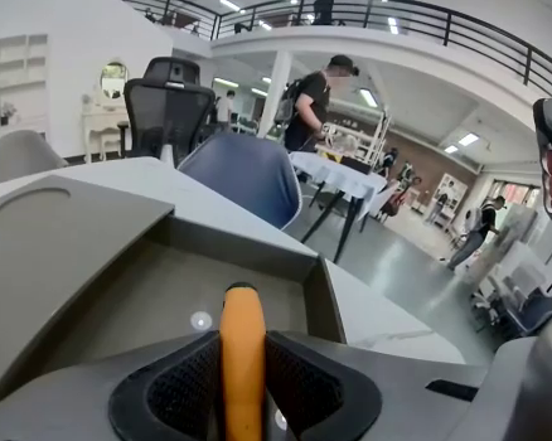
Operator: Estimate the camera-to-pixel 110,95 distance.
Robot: Around 1.87 m
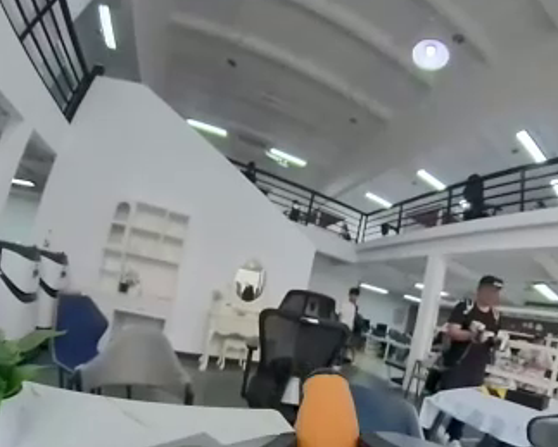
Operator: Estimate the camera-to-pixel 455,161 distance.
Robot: Around 5.85 m
